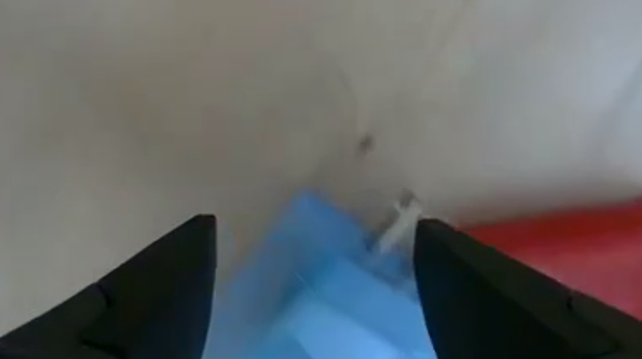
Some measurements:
(1) Suppose the red block at pixel (591, 257) is moved to where the light blue block at pixel (319, 342) now sits. Which way does it go in the image, left or right?
Solution: left
(2) If the light blue block at pixel (319, 342) were spun around to face directly toward the red block at pixel (591, 257), which side of the picture would it be facing, right or left?
Solution: right
